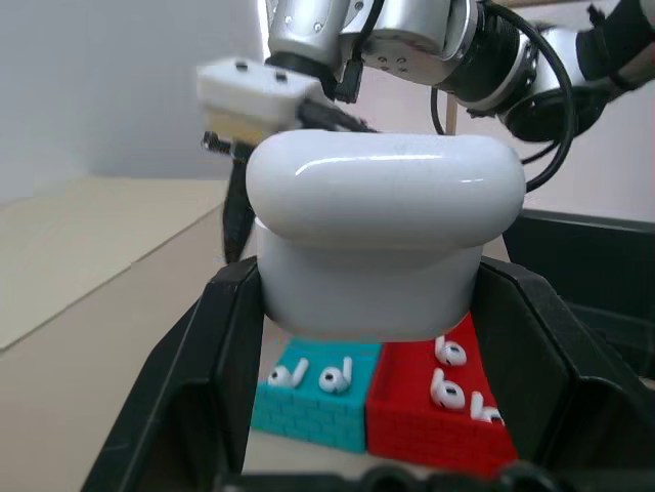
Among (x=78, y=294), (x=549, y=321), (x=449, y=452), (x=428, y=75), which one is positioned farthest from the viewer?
(x=78, y=294)

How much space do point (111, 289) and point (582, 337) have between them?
1.310ft

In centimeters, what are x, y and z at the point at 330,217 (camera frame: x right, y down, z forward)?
(0.0, -0.5, 7.1)

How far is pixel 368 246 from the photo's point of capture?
77mm

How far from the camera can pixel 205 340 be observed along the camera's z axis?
0.066 m

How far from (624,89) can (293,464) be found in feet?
1.057

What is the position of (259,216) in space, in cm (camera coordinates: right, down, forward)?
(-1.3, -0.6, 7.5)

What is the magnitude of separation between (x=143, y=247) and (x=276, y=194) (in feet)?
1.458

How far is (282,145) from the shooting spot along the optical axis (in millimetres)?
73

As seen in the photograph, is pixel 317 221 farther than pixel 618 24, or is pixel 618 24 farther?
pixel 618 24

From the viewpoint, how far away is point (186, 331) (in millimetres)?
68

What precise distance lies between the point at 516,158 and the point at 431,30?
186mm

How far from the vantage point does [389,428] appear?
0.198 metres

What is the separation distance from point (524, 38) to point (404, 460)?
26.9 centimetres

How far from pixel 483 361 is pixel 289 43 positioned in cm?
19.7

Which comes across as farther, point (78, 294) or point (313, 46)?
point (78, 294)

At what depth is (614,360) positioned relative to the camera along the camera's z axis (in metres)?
0.060

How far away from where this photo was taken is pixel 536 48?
26.5 centimetres

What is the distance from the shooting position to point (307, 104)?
0.655 ft

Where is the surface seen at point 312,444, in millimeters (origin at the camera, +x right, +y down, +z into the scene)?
(-8, 105, 213)

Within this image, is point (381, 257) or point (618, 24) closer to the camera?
point (381, 257)

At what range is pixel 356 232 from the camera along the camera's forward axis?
0.073m

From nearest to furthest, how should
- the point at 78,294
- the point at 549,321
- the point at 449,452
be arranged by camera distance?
the point at 549,321
the point at 449,452
the point at 78,294
